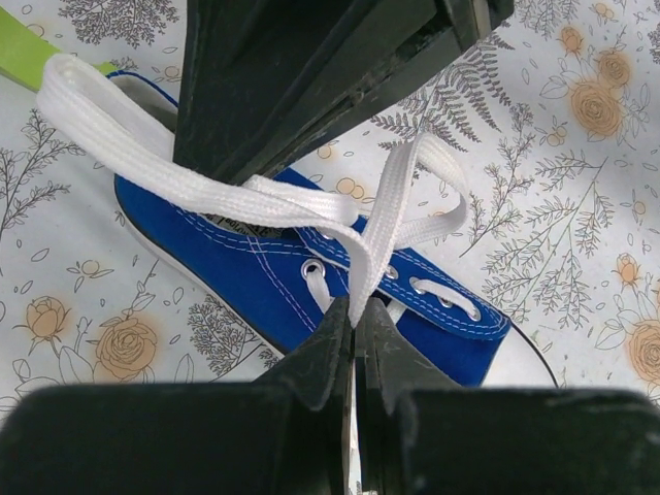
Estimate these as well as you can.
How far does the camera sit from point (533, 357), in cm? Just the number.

22.9

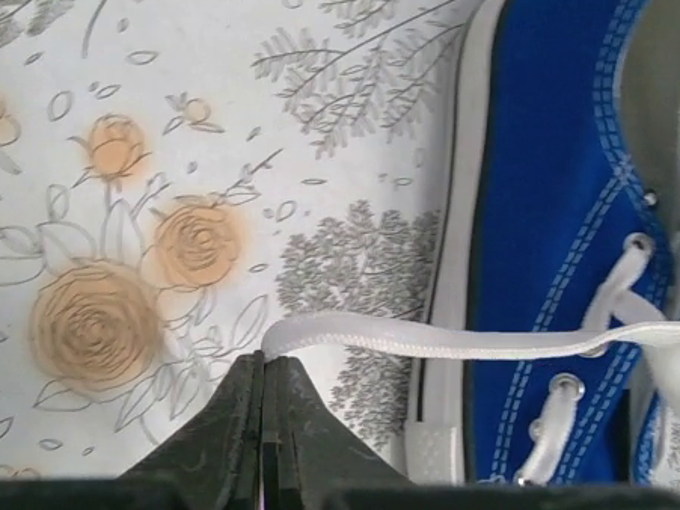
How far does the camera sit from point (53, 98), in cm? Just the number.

19.0

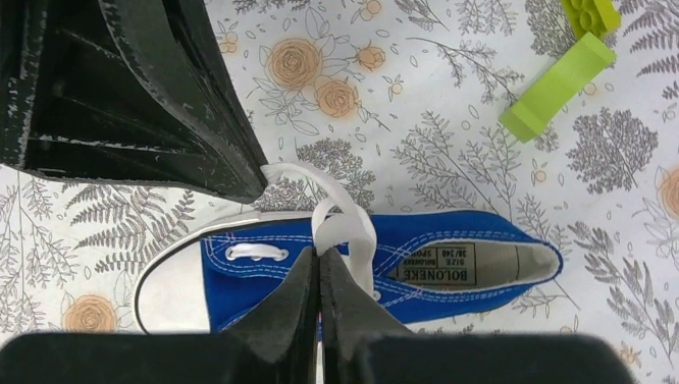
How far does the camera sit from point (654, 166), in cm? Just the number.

31.1

